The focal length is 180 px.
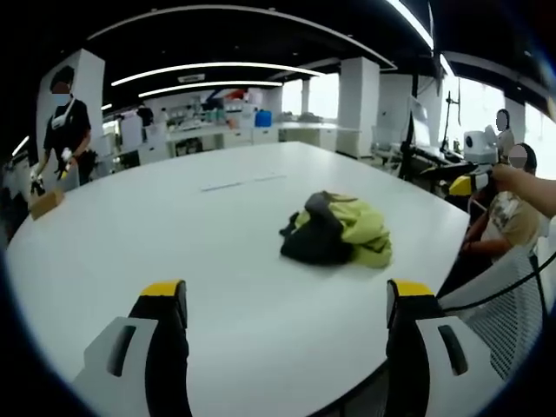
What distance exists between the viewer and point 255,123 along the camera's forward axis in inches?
101.45

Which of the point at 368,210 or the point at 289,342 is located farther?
the point at 368,210

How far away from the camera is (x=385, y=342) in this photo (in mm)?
154

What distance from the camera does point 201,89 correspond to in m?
5.184

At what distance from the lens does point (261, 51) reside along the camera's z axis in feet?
11.934

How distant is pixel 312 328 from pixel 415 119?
0.919m

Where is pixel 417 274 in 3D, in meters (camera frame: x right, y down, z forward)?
(0.230, 0.122, 0.245)

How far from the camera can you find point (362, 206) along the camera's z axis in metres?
0.350

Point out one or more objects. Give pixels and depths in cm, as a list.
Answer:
- garment [338, 230]: 28.0 cm
- large white table [217, 251]: 30.3 cm

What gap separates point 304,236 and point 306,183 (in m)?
0.317

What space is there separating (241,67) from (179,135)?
14.389ft

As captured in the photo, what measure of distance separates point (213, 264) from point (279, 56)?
5767 mm

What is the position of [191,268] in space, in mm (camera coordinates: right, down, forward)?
(-153, 104, 260)

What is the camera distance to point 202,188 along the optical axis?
533 millimetres

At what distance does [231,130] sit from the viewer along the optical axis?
2.224m

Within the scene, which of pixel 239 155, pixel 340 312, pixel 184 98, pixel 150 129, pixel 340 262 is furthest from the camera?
pixel 184 98

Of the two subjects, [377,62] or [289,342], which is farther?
[377,62]

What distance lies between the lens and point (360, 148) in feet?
13.007
